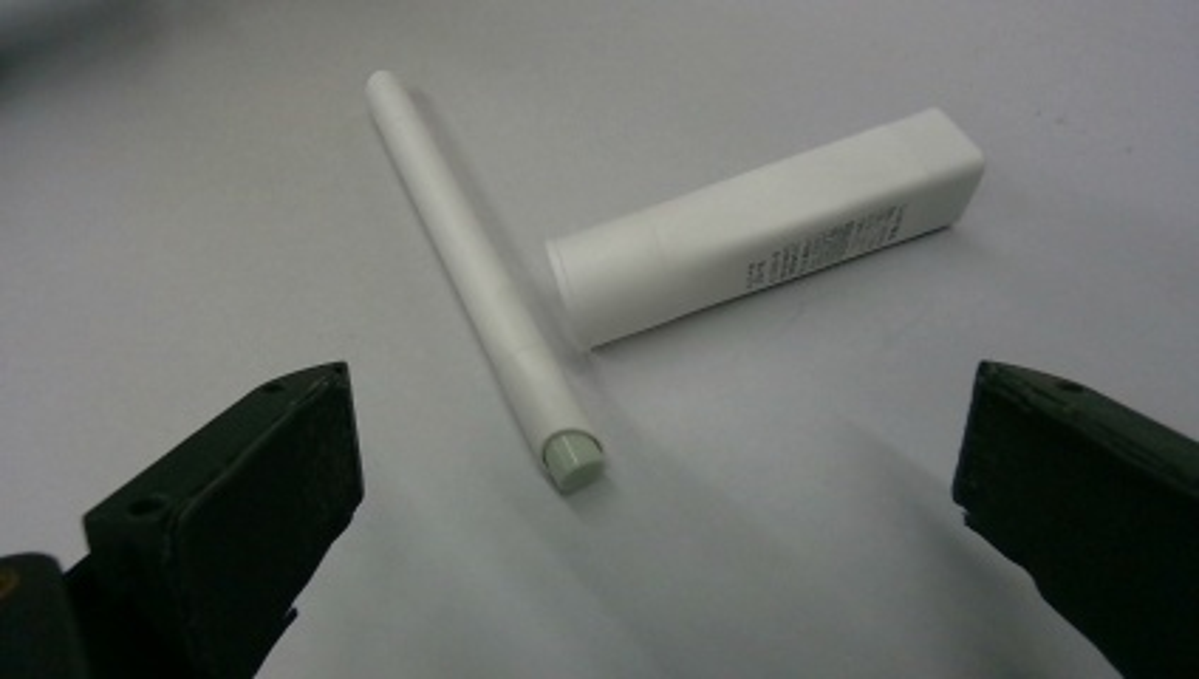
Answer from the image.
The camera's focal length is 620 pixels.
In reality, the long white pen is 1.1 cm wide.
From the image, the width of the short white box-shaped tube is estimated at 2.4 cm.
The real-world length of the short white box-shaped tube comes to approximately 8.7 cm.
